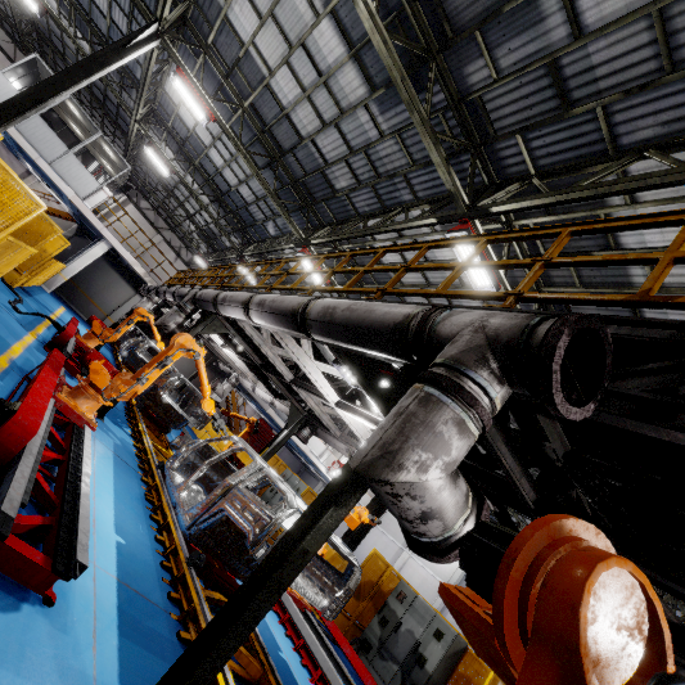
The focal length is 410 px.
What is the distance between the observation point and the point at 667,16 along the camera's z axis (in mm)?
5228

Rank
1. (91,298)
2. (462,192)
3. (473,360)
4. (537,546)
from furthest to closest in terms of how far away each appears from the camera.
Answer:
(91,298) > (462,192) > (473,360) > (537,546)

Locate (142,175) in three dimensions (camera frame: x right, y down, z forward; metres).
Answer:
(-14.20, -11.86, 28.11)

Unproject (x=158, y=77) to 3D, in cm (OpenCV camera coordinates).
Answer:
(-745, -1073, 1593)

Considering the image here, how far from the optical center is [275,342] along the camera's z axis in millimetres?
11184

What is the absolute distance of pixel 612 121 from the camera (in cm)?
651

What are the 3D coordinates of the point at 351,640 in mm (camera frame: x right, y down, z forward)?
(205, 7548, 10822)

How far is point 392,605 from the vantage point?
454 inches

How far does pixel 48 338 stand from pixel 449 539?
493 inches

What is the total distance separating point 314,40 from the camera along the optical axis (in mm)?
9308

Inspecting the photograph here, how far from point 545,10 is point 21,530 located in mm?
9095

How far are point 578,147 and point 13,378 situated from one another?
1029cm

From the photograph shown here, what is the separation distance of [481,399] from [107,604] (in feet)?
13.1

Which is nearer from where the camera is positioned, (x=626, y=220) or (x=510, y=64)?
(x=626, y=220)

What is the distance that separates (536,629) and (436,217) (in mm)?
8972

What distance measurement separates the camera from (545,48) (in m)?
6.37

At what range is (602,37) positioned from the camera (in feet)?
19.1

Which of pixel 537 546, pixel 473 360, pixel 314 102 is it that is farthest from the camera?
pixel 314 102

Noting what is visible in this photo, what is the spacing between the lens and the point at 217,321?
10.1 meters

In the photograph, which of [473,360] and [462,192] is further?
[462,192]

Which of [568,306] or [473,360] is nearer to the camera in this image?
[473,360]

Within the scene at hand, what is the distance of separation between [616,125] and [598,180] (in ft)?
2.80

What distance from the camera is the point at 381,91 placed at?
900cm
